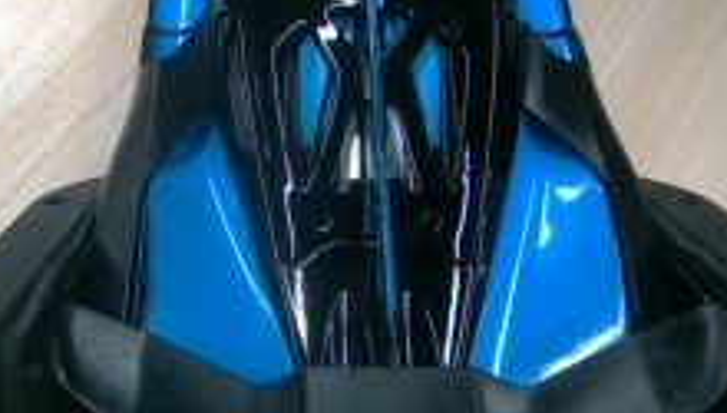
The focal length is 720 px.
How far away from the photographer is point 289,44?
82 mm

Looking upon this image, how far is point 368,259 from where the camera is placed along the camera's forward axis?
74 millimetres

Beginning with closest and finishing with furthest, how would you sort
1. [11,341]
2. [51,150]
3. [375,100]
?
[11,341] < [375,100] < [51,150]

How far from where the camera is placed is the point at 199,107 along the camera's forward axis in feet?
0.268

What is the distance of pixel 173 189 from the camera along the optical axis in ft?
0.252

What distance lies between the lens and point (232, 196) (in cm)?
7.8

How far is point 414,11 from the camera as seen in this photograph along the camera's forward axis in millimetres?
84

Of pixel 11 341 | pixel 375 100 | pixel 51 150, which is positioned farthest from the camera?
pixel 51 150

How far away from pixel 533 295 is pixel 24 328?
0.161ft

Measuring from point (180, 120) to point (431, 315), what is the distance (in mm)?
35

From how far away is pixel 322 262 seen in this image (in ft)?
0.244

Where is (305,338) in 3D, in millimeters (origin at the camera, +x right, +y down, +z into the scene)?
(-6, 13, 72)

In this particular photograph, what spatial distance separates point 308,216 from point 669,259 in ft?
0.126

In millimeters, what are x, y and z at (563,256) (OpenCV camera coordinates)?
(20, 5, 77)

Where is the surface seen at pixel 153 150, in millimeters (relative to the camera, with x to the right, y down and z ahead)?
(-24, -6, 78)

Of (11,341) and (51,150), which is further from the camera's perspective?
(51,150)

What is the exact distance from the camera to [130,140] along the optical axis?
0.080 metres

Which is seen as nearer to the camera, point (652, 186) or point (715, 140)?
point (652, 186)

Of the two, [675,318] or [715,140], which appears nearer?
[675,318]

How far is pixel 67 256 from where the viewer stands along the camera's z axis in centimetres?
7.2

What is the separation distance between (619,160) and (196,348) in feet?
0.166
